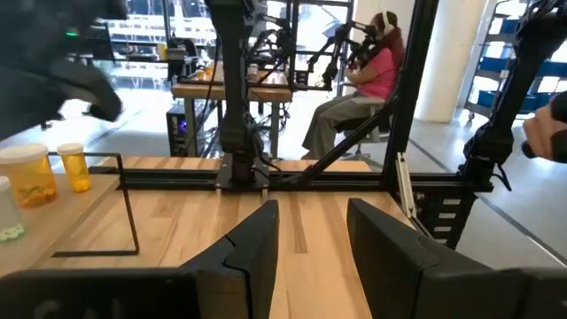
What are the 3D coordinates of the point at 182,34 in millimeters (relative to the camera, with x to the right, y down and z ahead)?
(-1361, -1668, 3719)

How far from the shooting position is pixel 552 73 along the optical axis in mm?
3914

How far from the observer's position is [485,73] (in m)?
4.056

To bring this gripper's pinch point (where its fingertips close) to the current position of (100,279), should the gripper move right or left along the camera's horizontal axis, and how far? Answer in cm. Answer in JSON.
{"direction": "left", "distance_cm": 3.3}

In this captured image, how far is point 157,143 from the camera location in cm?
292.9

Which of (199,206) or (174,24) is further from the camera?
(174,24)

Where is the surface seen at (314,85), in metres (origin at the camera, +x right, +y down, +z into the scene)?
(0.212, -0.568, 2.130)

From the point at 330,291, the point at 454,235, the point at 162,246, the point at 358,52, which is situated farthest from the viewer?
the point at 358,52

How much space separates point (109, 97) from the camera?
0.231m

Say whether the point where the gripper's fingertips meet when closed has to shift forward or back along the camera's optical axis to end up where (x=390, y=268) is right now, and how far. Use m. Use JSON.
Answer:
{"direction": "back", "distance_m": 0.038}

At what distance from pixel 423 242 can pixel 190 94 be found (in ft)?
6.286

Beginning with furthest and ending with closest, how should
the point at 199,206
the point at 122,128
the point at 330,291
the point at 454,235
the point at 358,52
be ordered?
the point at 122,128 > the point at 358,52 > the point at 454,235 > the point at 199,206 > the point at 330,291

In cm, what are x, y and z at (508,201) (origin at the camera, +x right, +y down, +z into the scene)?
(192.9, 34.4, 246.9)

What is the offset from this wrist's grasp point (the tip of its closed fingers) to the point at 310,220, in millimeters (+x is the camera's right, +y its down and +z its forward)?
(40, 101, 486)

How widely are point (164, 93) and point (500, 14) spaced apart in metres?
4.648

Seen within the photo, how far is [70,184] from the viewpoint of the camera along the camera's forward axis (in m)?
0.368

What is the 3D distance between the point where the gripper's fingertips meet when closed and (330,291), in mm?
371

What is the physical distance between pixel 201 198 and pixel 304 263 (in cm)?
29.1

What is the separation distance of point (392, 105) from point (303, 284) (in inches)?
16.98

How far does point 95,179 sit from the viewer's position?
403 mm

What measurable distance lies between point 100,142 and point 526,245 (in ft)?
12.187

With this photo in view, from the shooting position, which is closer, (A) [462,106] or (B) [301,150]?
(B) [301,150]

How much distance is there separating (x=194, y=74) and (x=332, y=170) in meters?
1.612

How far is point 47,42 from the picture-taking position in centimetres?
23.2

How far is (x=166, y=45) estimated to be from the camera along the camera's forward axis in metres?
3.468

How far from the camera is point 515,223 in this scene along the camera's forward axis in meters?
2.155

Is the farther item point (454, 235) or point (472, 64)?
point (472, 64)
